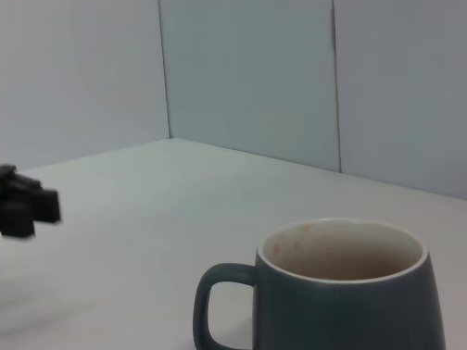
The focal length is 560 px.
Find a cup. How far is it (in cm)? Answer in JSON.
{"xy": [340, 284], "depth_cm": 24.3}
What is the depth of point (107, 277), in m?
0.466
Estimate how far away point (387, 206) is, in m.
0.565
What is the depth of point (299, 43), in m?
0.717
